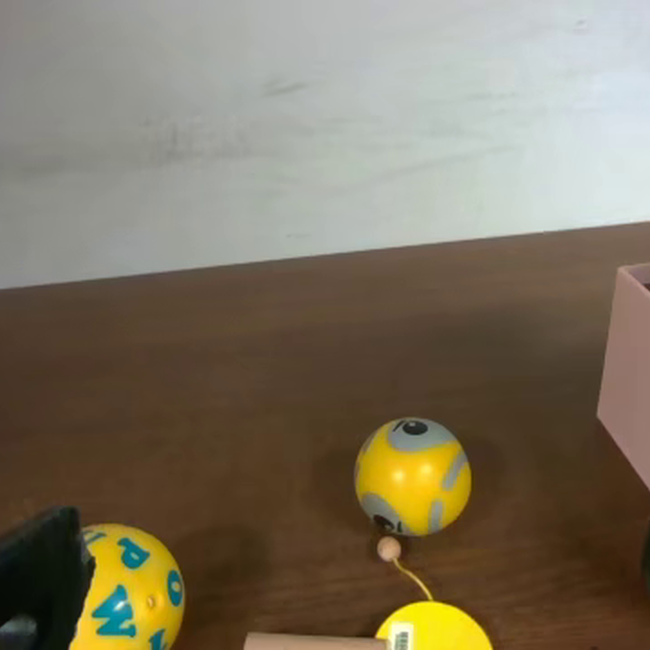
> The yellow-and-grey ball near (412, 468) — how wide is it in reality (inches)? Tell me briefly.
The estimated width of the yellow-and-grey ball near (412, 468) is 2.1 inches.
